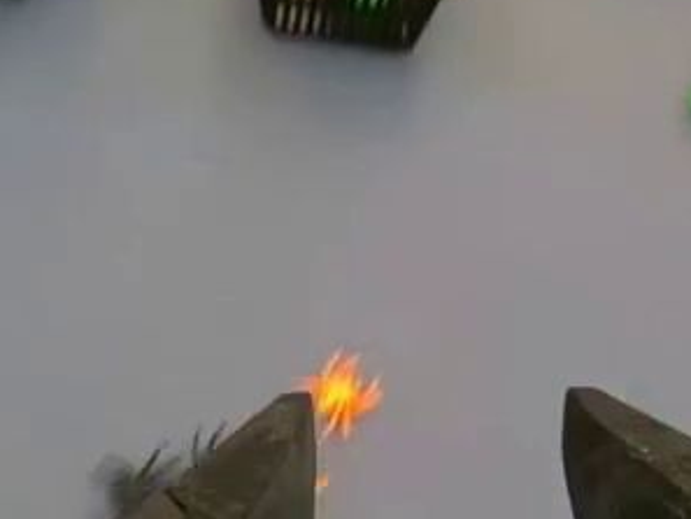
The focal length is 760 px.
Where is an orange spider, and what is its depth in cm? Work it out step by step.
Location: (345, 394)
Edges: (318, 375), (359, 416)
Apparent size = √((359 − 318)² + (416 − 375)²) = 58 px
Actual size ≈ 2.3 cm
Distance = focal length × actual size ÷ apparent size = 760 × 2.3 ÷ 58 = 30.1 cm
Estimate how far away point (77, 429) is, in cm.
26.6
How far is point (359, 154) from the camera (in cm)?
37.8
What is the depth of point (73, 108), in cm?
36.2
